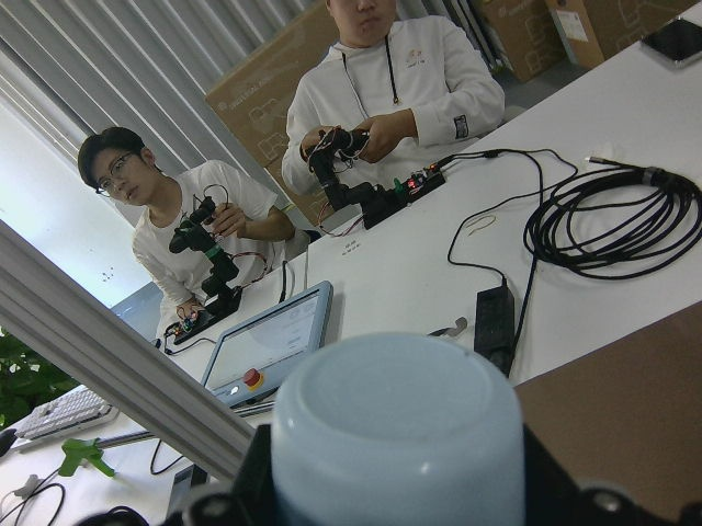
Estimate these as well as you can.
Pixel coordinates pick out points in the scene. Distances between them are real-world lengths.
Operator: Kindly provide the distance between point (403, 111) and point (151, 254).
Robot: 0.83 m
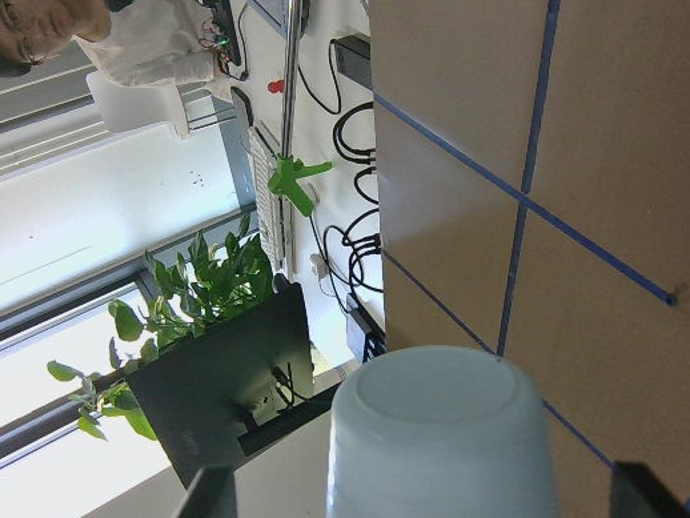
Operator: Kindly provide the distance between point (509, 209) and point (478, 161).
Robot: 0.05 m
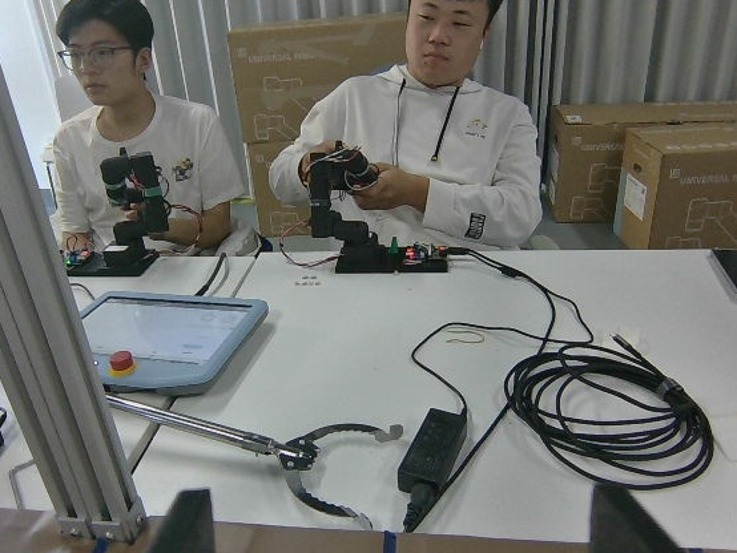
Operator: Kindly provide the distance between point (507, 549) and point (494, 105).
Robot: 1.09 m
